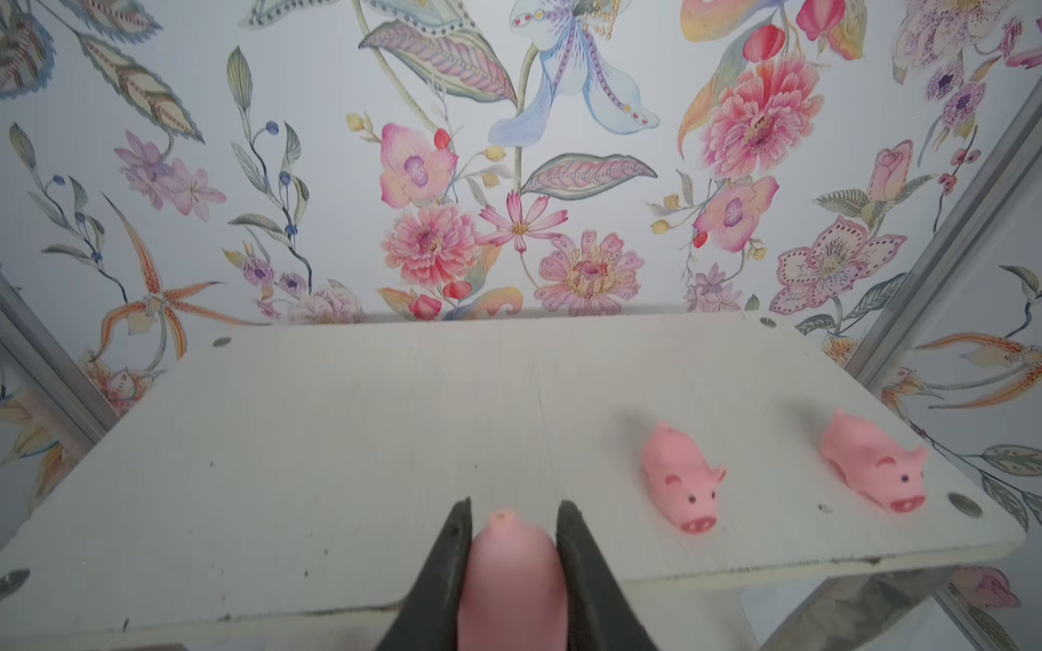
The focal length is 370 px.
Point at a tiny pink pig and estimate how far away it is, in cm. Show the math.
Pixel: (681, 478)
Edges: (657, 507), (703, 455)
Size in the image = √((703 - 657)² + (507 - 455)²) = 69 px
Actual size ≈ 3.3 cm
Depth = focal length × actual size / size in the image = 370 × 3.3 / 69 = 17.7 cm
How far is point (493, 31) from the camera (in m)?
0.349
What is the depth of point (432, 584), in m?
0.068
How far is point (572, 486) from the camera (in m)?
0.198
